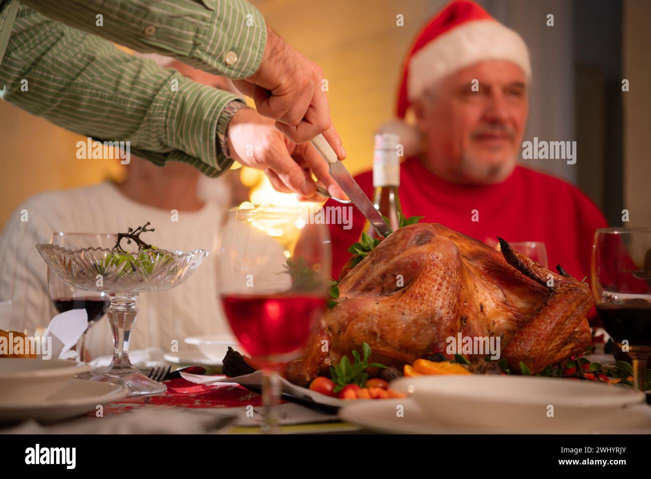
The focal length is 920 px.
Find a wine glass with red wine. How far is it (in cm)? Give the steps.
Location: (273, 286)
Edges: (269, 206), (273, 431)
Span in the image = √((273 - 269)² + (431 - 206)²) = 225 px
Physical span ≈ 19.1 cm
Depth = focal length · physical span / span in the image = 920 · 19.1 / 225 = 78.1 cm
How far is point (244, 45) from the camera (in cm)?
112.5
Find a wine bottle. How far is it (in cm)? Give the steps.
Location: (385, 181)
Edges: (376, 237), (388, 133)
Span in the image = √((388 - 376)² + (237 - 133)²) = 105 px
Physical span ≈ 18.6 cm
Depth = focal length · physical span / span in the image = 920 · 18.6 / 105 = 163.0 cm
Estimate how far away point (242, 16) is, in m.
1.145
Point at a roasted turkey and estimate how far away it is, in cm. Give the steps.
Location: (449, 304)
Edges: (324, 314), (590, 296)
Span in the image = √((590 - 324)² + (314 - 296)²) = 267 px
Physical span ≈ 31.2 cm
Depth = focal length · physical span / span in the image = 920 · 31.2 / 267 = 107.5 cm
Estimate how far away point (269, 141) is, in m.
1.401
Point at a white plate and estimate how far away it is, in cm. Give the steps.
Location: (514, 400)
Edges: (391, 386), (641, 402)
Span in the image = √((641 - 391)² + (402 - 386)²) = 251 px
Physical span ≈ 21.6 cm
Depth = focal length · physical span / span in the image = 920 · 21.6 / 251 = 79.2 cm
